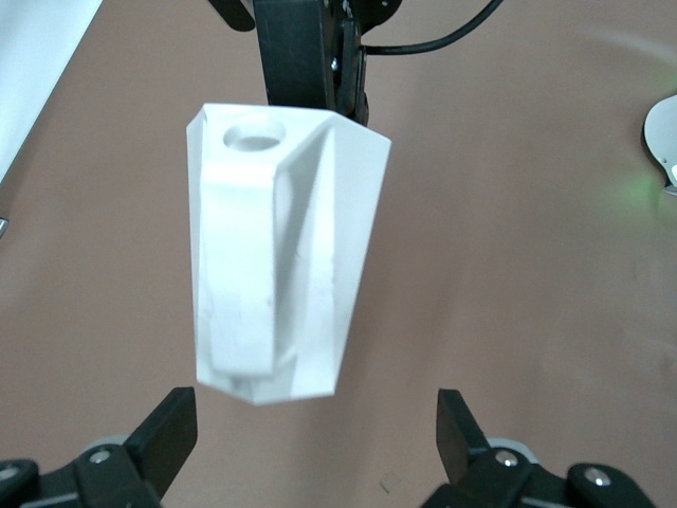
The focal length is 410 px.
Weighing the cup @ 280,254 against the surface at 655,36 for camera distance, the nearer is the cup @ 280,254.
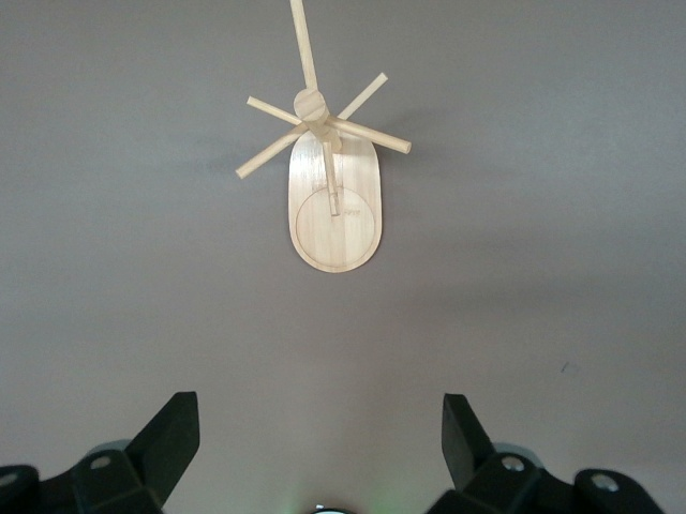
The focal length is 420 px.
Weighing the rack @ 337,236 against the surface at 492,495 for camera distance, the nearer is the surface at 492,495.
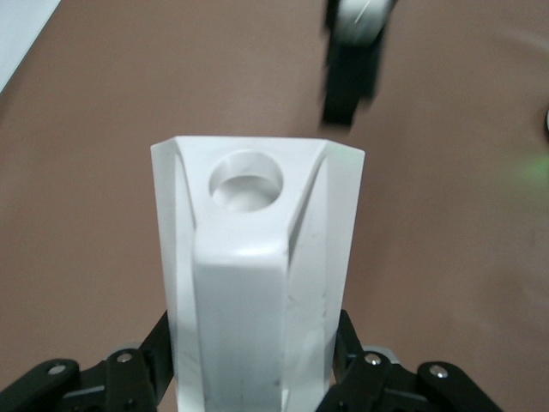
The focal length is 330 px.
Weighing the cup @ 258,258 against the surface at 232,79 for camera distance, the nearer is the cup @ 258,258.
